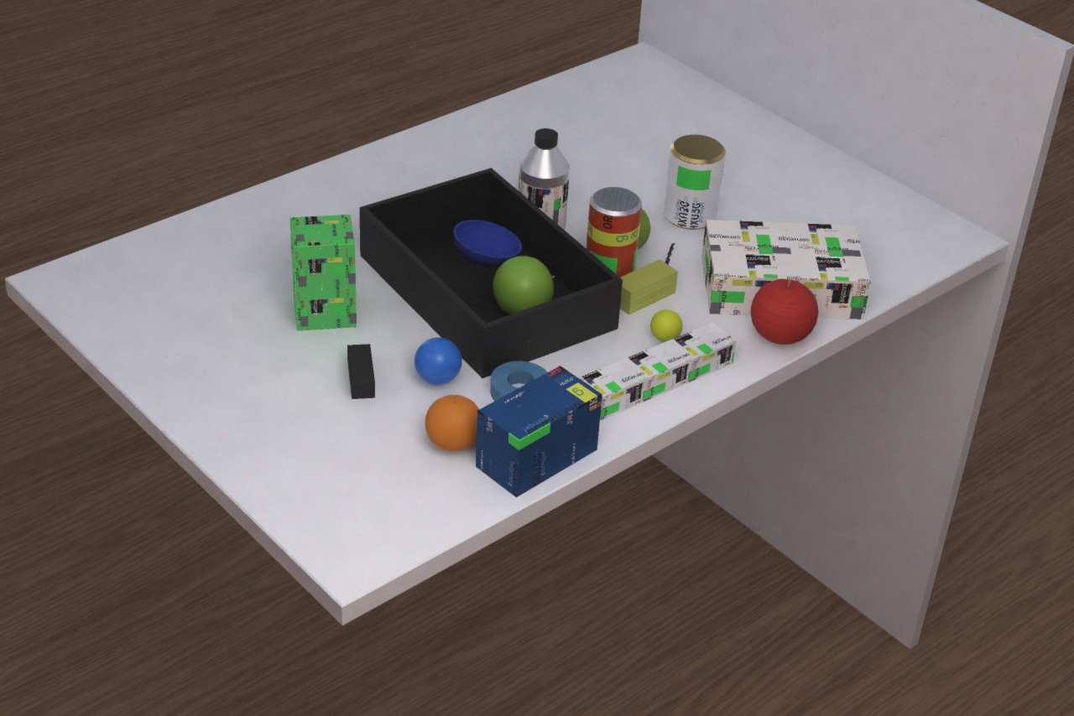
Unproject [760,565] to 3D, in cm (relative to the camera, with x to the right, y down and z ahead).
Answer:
(38.6, 35.8, 295.7)

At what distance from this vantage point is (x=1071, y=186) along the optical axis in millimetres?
4016

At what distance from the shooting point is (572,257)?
216.4 centimetres

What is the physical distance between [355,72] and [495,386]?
8.001ft

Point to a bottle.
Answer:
[546, 176]

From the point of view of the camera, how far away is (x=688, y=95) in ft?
8.614

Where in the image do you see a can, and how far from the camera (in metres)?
(614, 228), 2.138 metres

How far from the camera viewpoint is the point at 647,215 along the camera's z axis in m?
2.257

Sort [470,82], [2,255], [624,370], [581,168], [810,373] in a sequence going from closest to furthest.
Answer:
[624,370], [581,168], [810,373], [2,255], [470,82]

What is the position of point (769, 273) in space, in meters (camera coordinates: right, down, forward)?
(0.290, -0.106, 2.146)

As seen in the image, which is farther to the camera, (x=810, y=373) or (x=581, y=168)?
(x=810, y=373)

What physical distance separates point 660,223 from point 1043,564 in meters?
1.113

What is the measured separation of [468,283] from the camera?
7.204 feet

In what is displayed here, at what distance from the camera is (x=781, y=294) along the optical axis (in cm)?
208.6

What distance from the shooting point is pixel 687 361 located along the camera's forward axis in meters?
2.034

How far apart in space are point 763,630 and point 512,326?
3.372ft

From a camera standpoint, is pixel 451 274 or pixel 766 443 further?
pixel 766 443

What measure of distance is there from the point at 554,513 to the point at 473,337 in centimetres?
105.4

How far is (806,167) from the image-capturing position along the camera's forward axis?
8.115 ft
